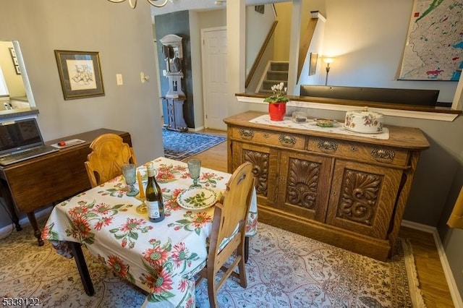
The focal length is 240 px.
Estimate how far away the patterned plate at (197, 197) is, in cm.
127.0
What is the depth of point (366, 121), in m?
1.688
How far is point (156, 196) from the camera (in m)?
1.101
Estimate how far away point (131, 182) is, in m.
1.369
